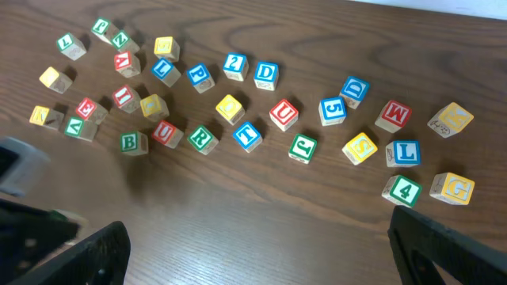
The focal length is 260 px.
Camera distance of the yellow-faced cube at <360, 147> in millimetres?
333 mm or so.
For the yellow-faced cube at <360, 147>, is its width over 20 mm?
yes
